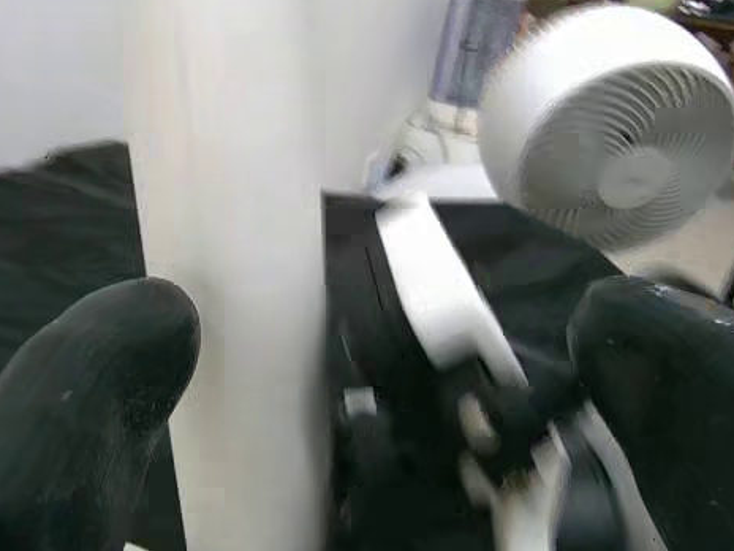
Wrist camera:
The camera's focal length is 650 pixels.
* **the spot at column 687, row 475 depth value (cm):** 7.5
* **the spot at column 625, row 420 / the spot at column 128, row 395 distance (cm):** 6.4
* **the spot at column 688, row 447 depth (from camera) (cm):** 7.5
